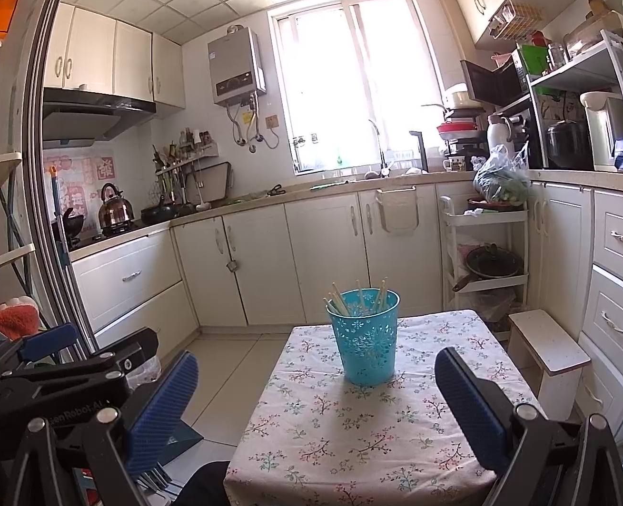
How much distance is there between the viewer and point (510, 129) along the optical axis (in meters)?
1.055

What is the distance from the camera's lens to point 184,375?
9.9 cm

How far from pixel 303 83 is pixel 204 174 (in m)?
0.971

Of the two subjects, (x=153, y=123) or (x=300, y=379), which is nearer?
(x=300, y=379)

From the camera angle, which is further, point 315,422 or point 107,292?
point 107,292

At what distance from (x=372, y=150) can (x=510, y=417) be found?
1.947 m

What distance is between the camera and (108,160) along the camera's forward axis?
1.682 meters

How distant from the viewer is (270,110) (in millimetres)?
1869

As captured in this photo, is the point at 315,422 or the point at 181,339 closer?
the point at 315,422

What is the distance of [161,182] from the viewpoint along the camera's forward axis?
1997 millimetres

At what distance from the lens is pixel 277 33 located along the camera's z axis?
176.0cm

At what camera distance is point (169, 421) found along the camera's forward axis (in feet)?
0.271

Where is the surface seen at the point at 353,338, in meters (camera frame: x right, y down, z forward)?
(0.072, 0.146, 0.485)

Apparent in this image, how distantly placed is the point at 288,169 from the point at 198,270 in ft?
2.946

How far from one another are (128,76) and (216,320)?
1.730m

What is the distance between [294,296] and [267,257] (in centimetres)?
25.6

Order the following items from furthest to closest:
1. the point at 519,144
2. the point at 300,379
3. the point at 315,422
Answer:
the point at 519,144
the point at 300,379
the point at 315,422

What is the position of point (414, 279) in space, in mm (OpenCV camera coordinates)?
(512, 127, 1391)

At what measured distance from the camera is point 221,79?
171.1 centimetres

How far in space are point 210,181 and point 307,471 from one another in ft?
6.522

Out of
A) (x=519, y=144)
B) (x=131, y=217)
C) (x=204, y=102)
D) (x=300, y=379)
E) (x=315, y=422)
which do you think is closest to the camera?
(x=315, y=422)

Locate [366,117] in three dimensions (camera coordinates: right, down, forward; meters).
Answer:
(0.361, -0.917, 1.799)

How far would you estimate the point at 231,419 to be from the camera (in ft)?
3.296
